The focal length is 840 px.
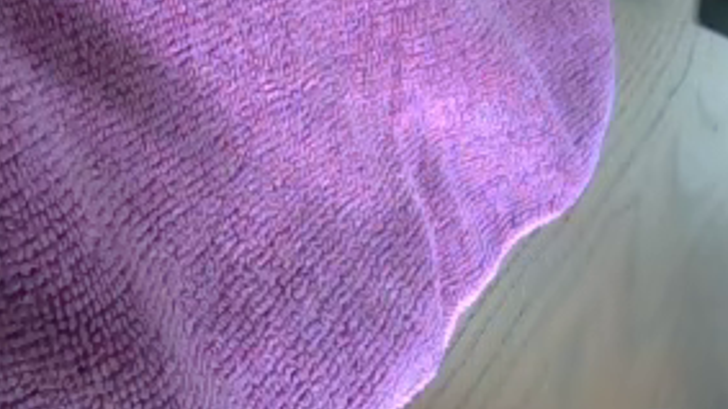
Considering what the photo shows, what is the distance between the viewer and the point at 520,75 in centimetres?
23.7

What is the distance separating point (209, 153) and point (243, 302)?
2.6cm

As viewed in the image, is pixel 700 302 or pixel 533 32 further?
pixel 700 302

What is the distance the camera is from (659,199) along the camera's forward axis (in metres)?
0.389

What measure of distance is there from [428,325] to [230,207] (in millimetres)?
58

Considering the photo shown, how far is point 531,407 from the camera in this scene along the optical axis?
25.8cm

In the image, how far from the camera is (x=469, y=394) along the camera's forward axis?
226 mm

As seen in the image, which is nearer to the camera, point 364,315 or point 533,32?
point 364,315

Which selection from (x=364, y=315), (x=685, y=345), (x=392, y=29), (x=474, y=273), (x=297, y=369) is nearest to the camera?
(x=297, y=369)

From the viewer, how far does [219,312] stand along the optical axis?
134 millimetres

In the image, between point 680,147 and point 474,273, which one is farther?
point 680,147

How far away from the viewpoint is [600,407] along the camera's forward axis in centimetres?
30.8

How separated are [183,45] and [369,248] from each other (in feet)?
0.191

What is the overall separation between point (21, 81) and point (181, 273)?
39 millimetres

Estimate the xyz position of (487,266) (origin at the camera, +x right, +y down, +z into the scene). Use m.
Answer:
(0.031, 0.016, 0.224)

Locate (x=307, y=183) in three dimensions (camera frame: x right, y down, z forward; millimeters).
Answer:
(-11, -4, 163)

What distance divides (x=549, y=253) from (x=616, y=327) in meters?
0.066

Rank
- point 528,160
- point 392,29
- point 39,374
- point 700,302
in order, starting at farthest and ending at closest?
point 700,302
point 528,160
point 392,29
point 39,374

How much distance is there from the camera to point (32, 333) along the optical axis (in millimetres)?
100

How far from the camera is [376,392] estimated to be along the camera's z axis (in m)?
0.161

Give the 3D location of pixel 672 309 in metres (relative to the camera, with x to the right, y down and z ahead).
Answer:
(0.131, 0.045, 0.391)

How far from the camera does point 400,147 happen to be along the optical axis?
0.637ft

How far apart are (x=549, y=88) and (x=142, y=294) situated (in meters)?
0.168
